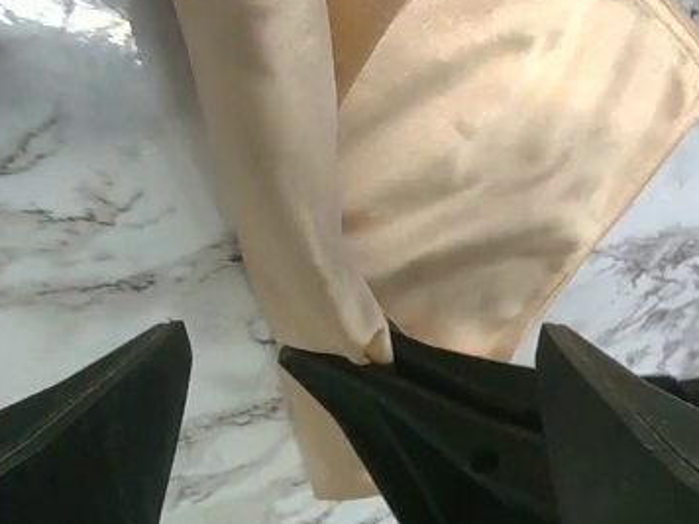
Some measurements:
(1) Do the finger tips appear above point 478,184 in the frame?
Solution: no
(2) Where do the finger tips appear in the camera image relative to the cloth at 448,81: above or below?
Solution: below
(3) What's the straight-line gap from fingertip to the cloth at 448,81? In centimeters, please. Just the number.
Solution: 9.9
